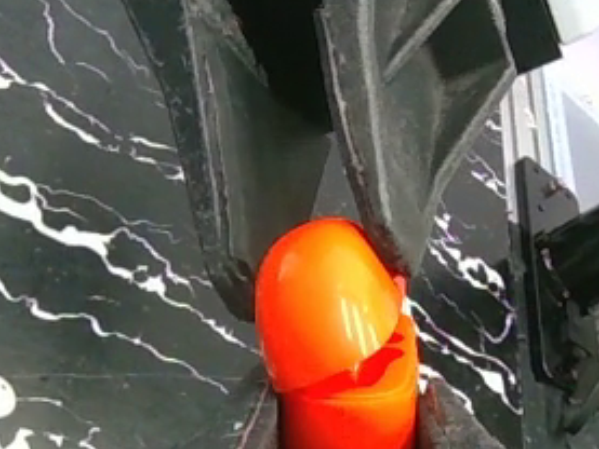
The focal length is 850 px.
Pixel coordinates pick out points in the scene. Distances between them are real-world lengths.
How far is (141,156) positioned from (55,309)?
95mm

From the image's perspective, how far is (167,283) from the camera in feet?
1.186

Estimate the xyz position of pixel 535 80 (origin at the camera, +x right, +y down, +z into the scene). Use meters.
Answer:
(0.210, -0.127, 0.753)

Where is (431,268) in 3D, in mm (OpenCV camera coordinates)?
(78, 27, 498)

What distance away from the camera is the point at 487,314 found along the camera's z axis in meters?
0.516

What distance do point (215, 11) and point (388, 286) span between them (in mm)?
72

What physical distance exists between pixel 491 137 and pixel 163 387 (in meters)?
0.388

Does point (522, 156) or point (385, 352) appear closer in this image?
point (385, 352)

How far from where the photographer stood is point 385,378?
12.1cm

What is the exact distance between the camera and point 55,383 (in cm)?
30.5

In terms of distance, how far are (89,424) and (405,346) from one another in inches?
8.21

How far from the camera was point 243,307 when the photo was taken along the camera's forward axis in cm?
14.6

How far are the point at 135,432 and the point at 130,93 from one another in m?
0.165

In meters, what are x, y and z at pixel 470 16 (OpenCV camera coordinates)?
(0.037, -0.044, 0.183)

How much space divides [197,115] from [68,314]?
0.191m

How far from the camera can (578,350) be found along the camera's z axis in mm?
549

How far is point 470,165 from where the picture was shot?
1.944 ft

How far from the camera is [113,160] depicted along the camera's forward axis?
0.377 metres

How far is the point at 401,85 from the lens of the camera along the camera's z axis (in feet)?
0.522
